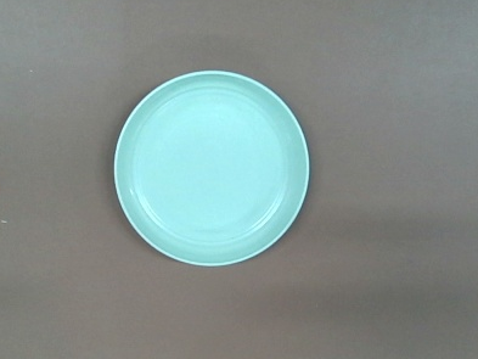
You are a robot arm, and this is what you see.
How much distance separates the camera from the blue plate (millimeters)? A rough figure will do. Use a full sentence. By my estimate, the blue plate is 495mm from the camera.
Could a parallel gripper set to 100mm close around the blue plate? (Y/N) N
